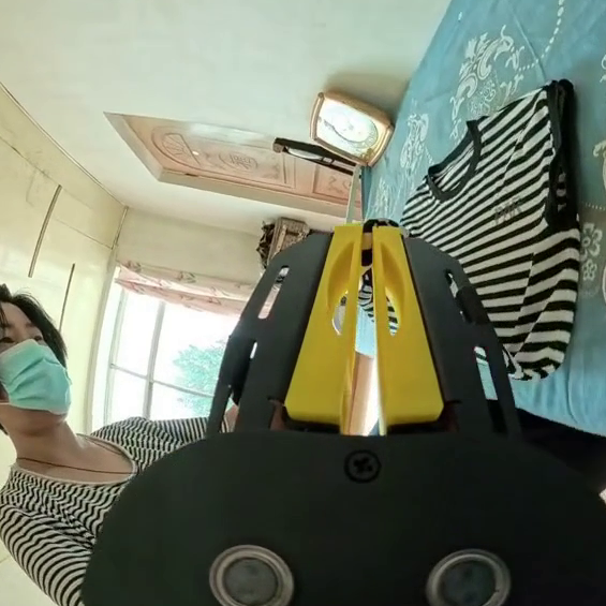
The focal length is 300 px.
The distance from the camera to the point at <231, 191> is 2.19 m.
Between the point at <334, 131> and the point at <279, 52>, the distance is 0.40 m.
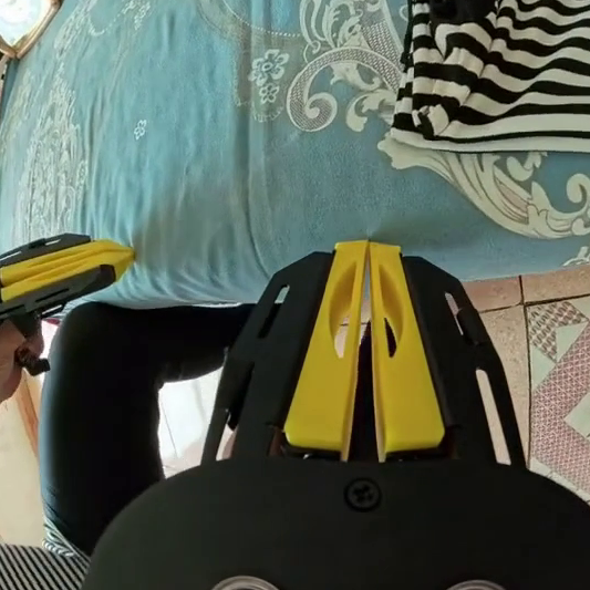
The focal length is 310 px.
The distance from the camera to the point at <394, 229> is 0.15 m.
Between the point at <552, 137> and the point at <250, 34>, the distance is 0.23 m.
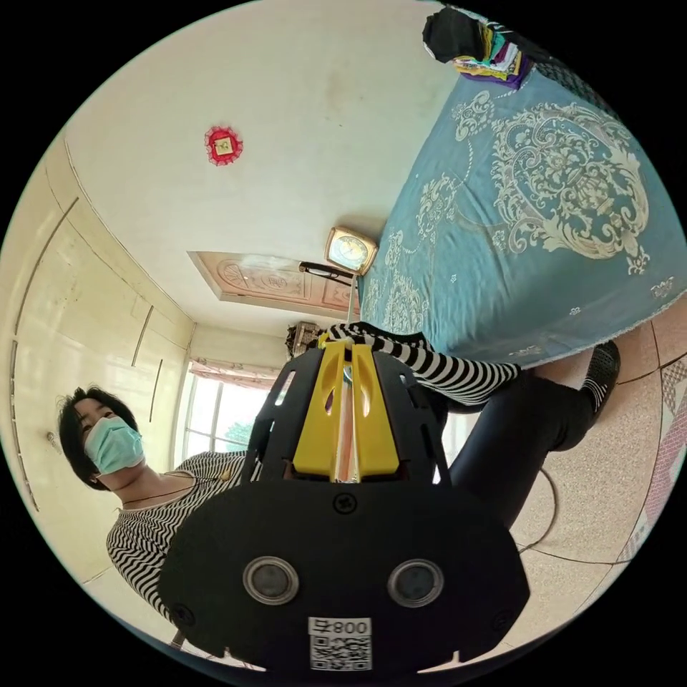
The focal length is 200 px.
The distance from the camera to the point at <204, 277> is 1.71 m.
Between the point at <255, 275> and the point at <367, 197>, the distance is 1.35 m.
